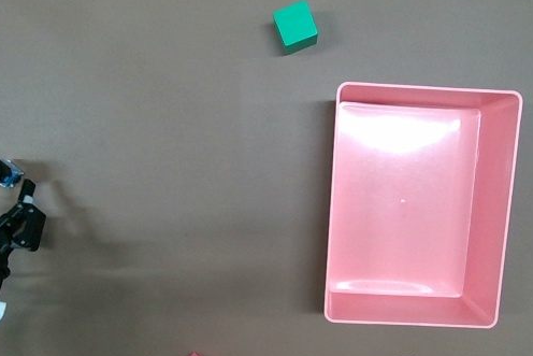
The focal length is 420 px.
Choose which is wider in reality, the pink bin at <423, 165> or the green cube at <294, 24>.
pink bin
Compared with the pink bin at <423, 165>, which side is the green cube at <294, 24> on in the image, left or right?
left
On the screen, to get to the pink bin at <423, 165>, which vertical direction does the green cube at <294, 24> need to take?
down
